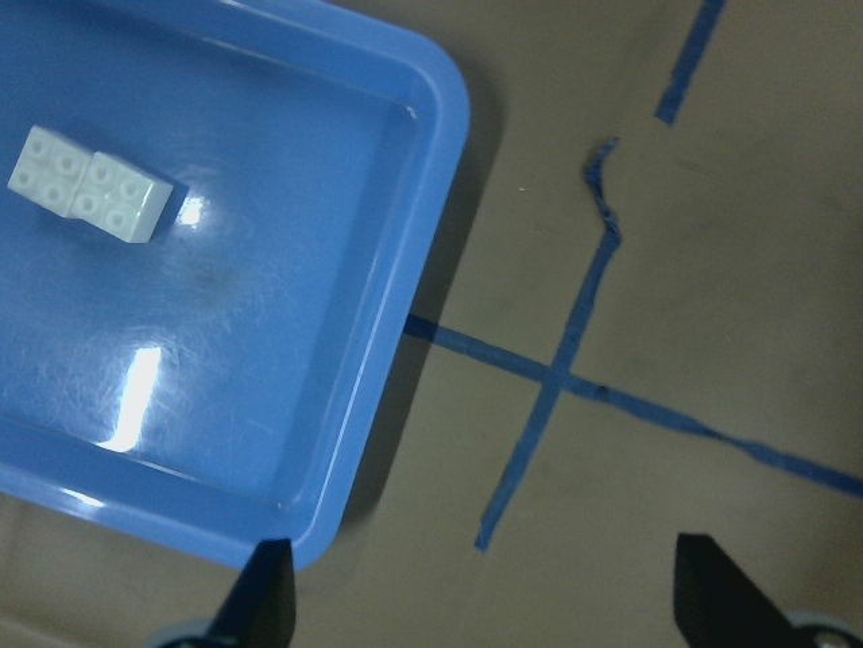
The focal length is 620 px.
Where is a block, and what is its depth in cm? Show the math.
Location: (49, 169)
Edges: (36, 202), (64, 138)
Span in the image = sqrt((64 - 36)**2 + (202 - 138)**2) = 70 px
True span ~ 3.4 cm
Depth = focal length * true span / span in the image = 620 * 3.4 / 70 = 30.1 cm
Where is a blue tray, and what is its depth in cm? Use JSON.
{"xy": [193, 374], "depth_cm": 32.4}
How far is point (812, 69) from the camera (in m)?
0.29
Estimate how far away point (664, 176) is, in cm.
30.2
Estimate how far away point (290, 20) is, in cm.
26.8
